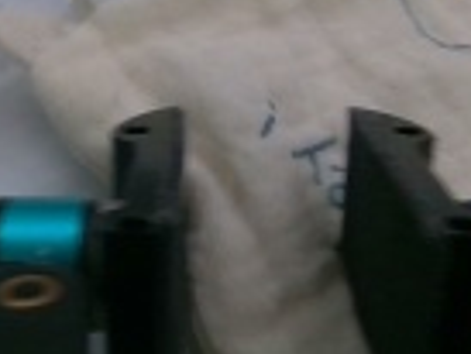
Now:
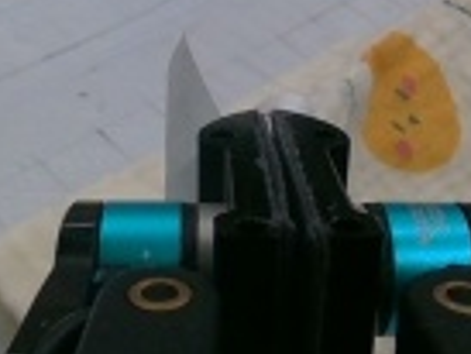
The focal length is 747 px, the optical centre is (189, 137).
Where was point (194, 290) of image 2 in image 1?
on the gripper
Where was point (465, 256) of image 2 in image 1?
on the gripper
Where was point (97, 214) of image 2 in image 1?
on the gripper
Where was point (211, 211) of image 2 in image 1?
on the gripper
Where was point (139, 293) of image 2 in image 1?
on the gripper
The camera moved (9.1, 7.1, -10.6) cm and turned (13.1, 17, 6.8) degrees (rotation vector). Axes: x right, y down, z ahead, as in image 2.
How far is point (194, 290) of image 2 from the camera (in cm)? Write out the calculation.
Match in image 1: it moves with the camera, so can't triangulate
Depth ≈ 7.1 cm
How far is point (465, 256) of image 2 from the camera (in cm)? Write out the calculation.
Match in image 1: it moves with the camera, so can't triangulate
Depth ≈ 8.0 cm
